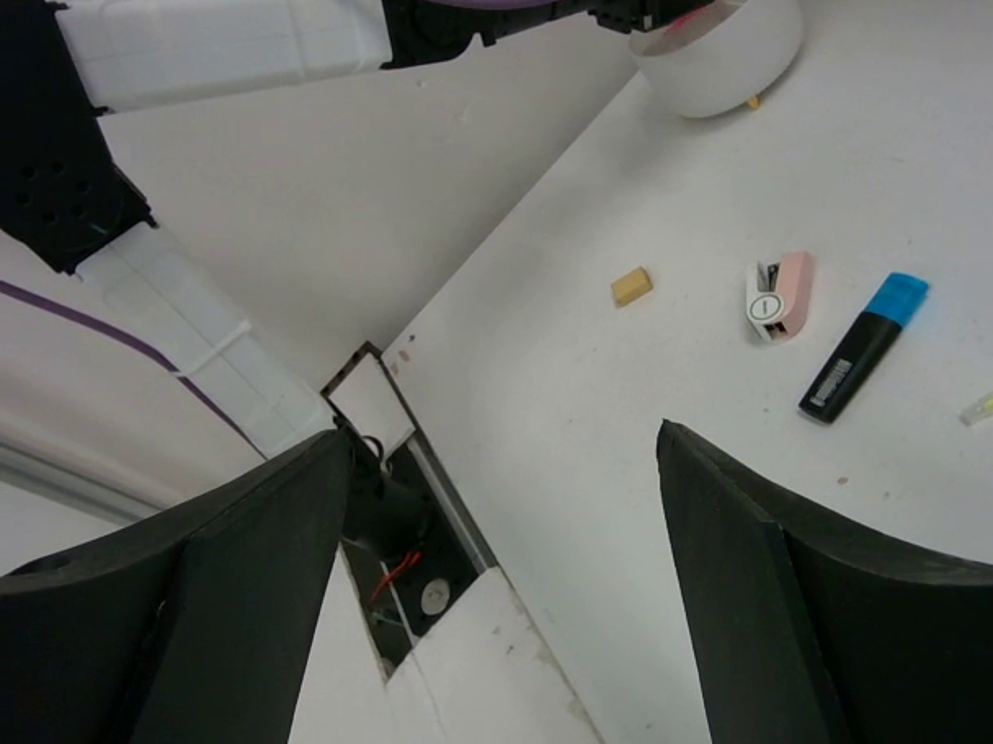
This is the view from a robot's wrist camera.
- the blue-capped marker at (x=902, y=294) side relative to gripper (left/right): Right
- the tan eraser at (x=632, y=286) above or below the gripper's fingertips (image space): Above
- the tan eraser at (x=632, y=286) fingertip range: 43 centimetres
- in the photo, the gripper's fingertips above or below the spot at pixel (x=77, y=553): Above
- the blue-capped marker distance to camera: 39 centimetres
